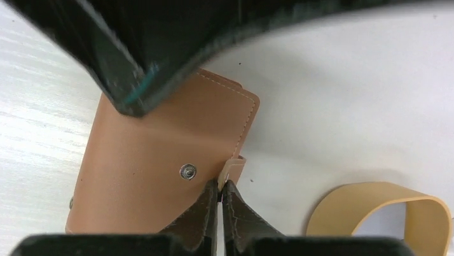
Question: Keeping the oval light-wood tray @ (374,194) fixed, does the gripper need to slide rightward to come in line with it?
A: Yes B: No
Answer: A

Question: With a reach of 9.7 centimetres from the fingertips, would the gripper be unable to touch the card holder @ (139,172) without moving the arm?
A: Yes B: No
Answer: B

